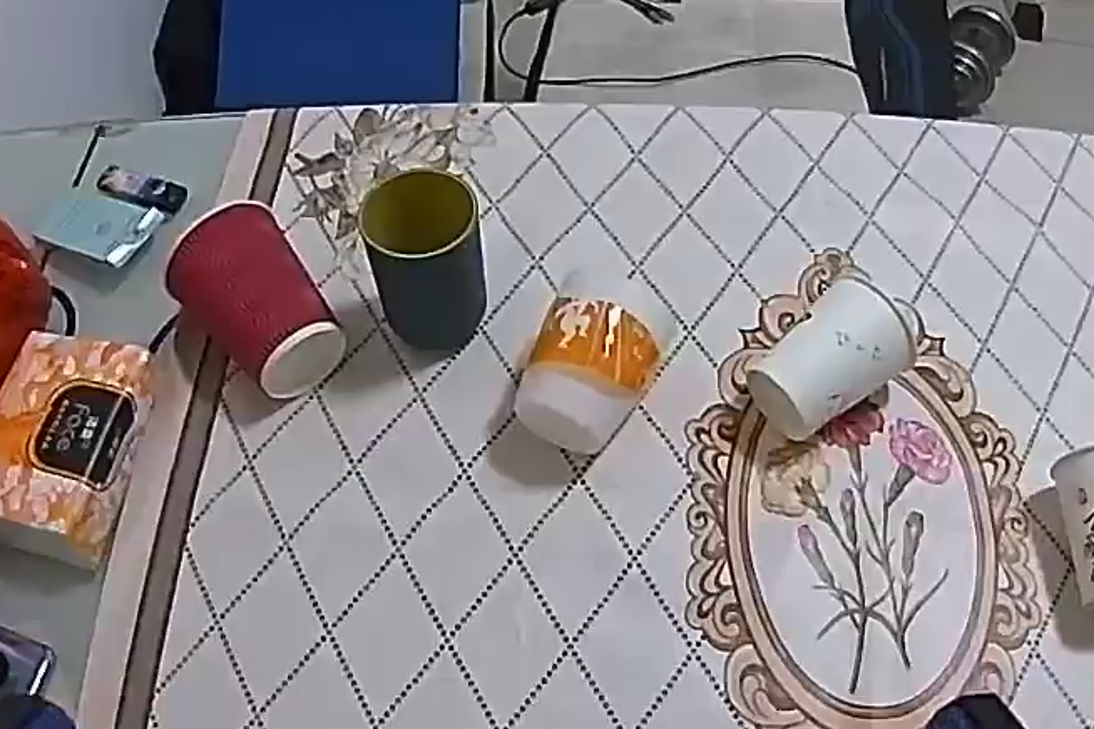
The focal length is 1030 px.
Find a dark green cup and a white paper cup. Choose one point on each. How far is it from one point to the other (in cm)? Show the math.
Dark green cup: at (425, 259), depth: about 56.8 cm
White paper cup: at (832, 356), depth: about 56.2 cm
Difference across the image: about 23.6 cm
Depth difference = 56.8 - 56.2 = 0.6 cm
Distance = sqrt(difference across the image^2 + depth difference^2) = sqrt(23.6^2 + 0.6^2) = 23.6 cm
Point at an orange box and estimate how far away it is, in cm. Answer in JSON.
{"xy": [62, 448], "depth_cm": 57.3}
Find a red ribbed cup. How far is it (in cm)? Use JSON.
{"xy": [255, 301], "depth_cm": 60.3}
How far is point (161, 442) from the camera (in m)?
0.630
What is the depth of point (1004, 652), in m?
0.516
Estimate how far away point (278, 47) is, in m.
1.143
